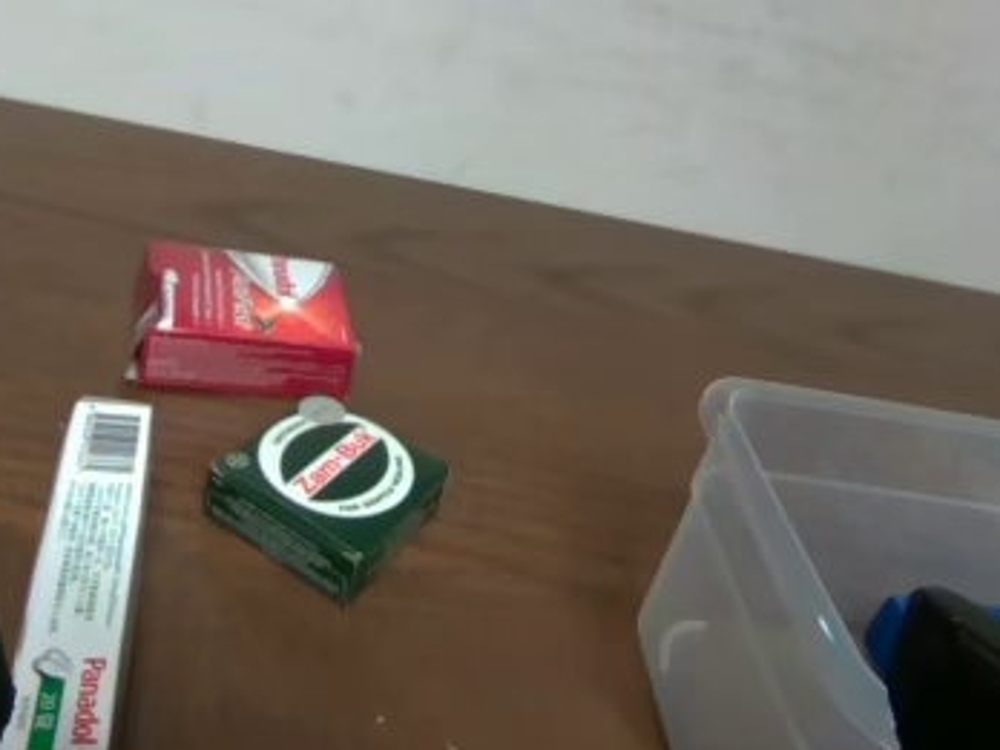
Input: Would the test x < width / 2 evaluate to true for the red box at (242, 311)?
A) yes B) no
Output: A) yes
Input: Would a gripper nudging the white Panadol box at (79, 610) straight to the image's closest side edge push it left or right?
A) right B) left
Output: B) left
